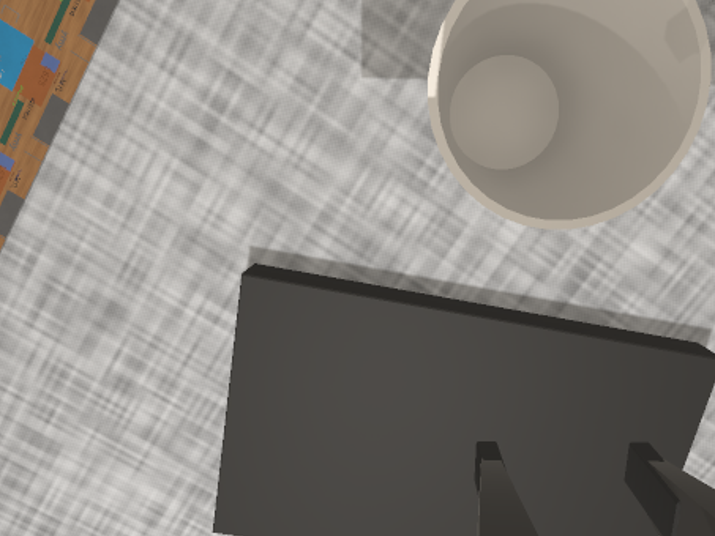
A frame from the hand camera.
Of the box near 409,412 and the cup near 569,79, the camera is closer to the cup.
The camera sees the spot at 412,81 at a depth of 9.4 inches.
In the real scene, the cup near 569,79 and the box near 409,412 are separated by 7.1 inches, point to point.
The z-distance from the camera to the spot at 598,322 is 10.1 inches.
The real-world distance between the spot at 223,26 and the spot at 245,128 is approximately 1.9 inches.
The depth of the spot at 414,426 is 10.0 inches.
